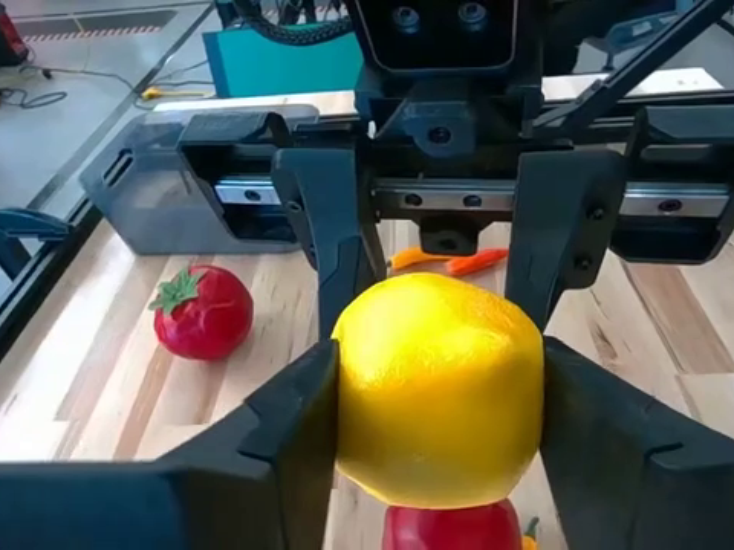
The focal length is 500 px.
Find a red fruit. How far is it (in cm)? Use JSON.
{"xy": [205, 306], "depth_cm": 33.3}
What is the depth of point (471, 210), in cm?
17.1
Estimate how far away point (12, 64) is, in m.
3.537
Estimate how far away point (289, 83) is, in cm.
150.1
